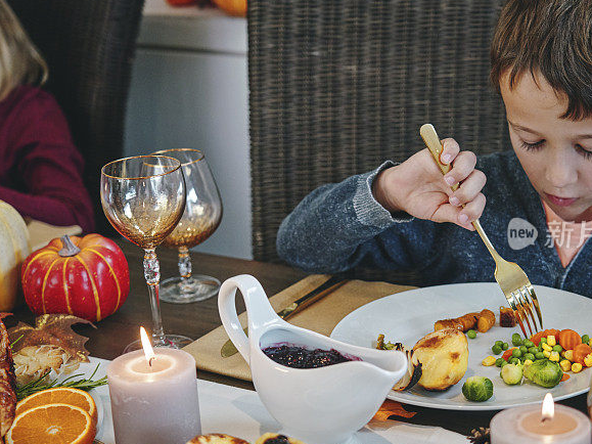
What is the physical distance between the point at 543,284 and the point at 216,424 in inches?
27.3

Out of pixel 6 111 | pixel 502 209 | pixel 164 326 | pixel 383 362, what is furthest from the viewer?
pixel 6 111

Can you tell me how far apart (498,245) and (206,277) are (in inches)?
19.4

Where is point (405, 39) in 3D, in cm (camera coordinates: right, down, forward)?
(21, -34, 155)

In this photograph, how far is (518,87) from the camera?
3.83ft

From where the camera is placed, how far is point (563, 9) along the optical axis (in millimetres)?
1163

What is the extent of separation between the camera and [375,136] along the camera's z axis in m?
1.61

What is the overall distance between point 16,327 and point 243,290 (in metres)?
0.41

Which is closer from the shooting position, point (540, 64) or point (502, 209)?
point (540, 64)

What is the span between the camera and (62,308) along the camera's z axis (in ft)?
3.76

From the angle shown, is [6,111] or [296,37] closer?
[296,37]

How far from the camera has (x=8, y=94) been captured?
2.09 m

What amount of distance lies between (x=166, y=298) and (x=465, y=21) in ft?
2.43

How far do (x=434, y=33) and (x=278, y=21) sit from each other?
0.30m

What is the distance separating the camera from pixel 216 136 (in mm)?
2724

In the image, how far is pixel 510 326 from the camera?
3.47 ft

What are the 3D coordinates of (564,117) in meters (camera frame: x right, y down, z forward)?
(0.37, -0.14, 1.12)

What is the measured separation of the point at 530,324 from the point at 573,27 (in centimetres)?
43

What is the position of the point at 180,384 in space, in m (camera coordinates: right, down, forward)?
(-0.11, 0.15, 0.76)

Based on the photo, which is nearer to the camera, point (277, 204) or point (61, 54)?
point (277, 204)

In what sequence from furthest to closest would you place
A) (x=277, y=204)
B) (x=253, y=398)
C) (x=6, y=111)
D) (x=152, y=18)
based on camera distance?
(x=152, y=18)
(x=6, y=111)
(x=277, y=204)
(x=253, y=398)

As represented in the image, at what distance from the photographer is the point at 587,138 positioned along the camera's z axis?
114cm

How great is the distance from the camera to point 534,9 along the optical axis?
1194 mm
